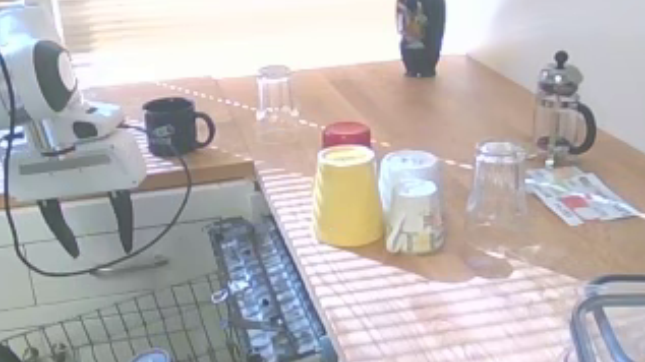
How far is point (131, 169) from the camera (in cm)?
104.0
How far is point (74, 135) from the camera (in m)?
1.019
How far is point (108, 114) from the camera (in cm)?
103.4
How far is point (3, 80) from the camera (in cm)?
90.1
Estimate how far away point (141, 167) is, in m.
1.063
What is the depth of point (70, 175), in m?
1.067
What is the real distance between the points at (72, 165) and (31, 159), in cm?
6.0
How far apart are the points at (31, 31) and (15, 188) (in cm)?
24.5
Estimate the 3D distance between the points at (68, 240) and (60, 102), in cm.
26.1
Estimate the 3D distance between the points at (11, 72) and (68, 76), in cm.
7.8
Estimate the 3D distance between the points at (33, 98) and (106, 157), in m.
0.157
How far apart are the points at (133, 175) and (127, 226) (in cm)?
9.4
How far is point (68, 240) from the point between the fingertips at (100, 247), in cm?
4.6
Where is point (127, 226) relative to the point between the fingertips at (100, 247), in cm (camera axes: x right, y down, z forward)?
4.3, -3.0, -2.6
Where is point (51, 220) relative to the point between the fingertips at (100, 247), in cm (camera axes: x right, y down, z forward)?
-6.5, -3.8, -1.5
